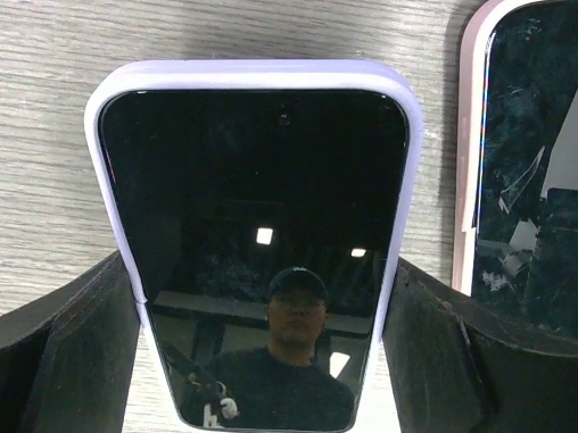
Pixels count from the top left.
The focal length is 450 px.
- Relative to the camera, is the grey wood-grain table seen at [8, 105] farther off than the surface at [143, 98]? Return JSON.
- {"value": true}
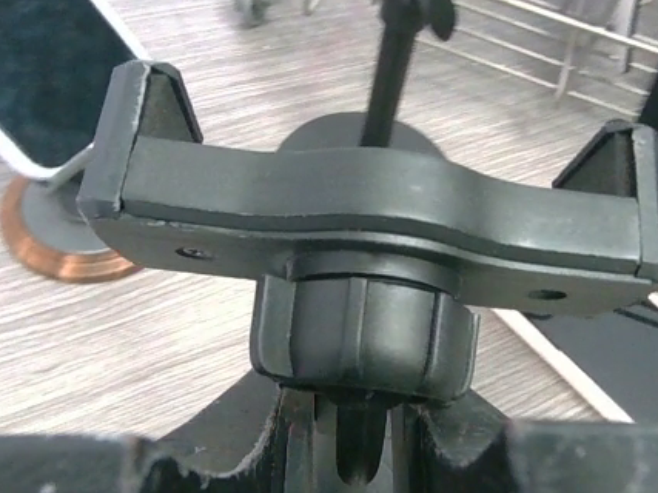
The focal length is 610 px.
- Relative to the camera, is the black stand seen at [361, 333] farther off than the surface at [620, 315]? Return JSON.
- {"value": false}
